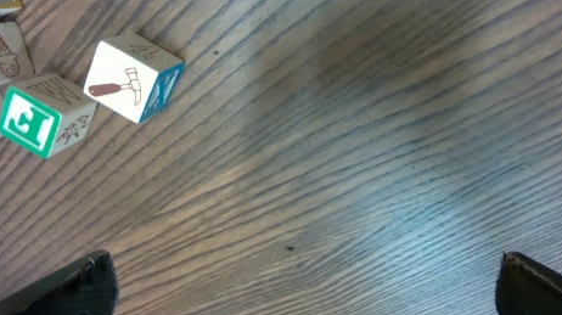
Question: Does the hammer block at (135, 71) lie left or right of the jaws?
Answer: Left.

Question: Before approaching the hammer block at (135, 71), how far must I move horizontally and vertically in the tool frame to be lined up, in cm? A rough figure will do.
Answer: Go 8 centimetres left and 2 centimetres up.

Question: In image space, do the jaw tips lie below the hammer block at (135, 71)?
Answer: Yes.

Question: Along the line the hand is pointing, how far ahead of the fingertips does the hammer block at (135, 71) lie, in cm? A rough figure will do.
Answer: Estimated 10 centimetres.

